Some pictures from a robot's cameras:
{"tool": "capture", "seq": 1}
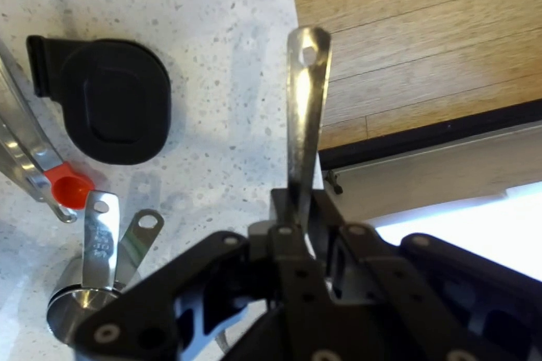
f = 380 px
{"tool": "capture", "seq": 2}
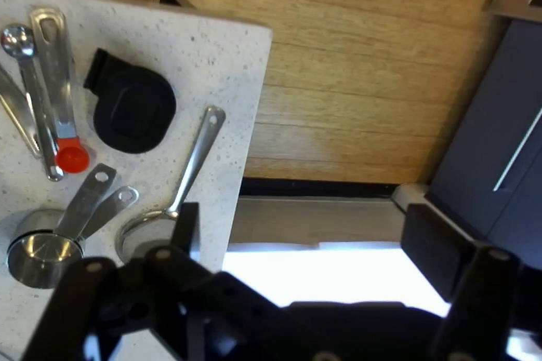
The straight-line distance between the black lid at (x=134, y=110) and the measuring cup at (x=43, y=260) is 141 millimeters.
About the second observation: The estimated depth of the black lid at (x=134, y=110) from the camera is 273 millimeters.
